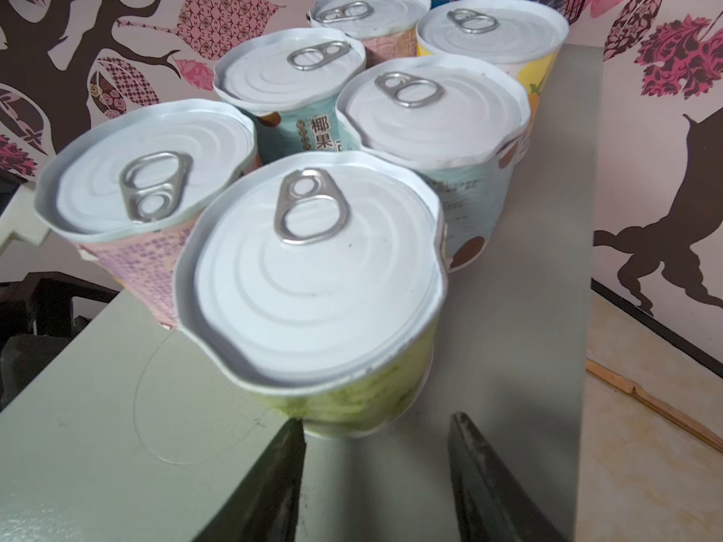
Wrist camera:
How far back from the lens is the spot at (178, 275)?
approximately 8.6 centimetres
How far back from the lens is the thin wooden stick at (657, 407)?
approximately 40.3 centimetres
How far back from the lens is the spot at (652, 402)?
approximately 40.9 centimetres
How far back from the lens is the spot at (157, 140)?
approximately 12.2 centimetres
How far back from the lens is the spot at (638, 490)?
approximately 36.5 centimetres
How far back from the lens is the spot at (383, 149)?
approximately 10.8 centimetres
